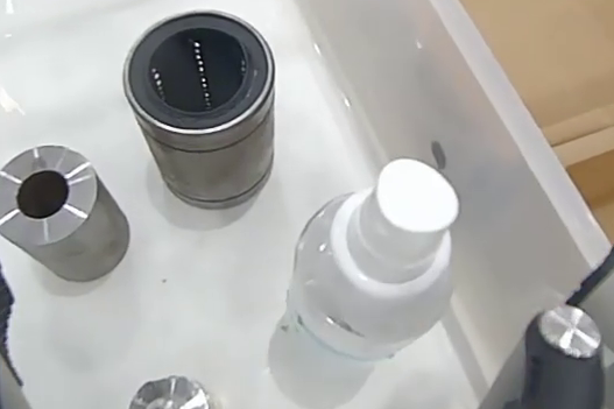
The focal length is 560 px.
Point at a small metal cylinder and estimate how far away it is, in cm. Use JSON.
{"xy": [198, 76], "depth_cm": 21.4}
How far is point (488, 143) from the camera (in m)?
0.164
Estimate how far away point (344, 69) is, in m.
0.270
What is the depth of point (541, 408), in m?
0.074
